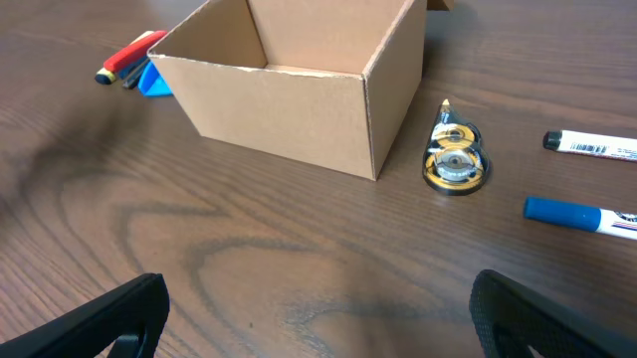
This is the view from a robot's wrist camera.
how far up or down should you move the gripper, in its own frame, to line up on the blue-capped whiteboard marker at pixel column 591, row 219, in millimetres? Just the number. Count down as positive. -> +33
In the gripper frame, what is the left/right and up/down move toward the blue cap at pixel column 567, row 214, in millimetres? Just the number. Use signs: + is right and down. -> [+158, +33]
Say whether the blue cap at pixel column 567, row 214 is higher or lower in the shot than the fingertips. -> Higher
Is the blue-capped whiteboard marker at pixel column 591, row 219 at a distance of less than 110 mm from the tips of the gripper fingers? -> No
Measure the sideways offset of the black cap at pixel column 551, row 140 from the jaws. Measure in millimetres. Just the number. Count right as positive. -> +175
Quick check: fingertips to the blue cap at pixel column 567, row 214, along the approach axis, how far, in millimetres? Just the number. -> 102
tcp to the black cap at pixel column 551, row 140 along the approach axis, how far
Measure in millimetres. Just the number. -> 157
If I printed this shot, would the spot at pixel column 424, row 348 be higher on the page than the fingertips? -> No
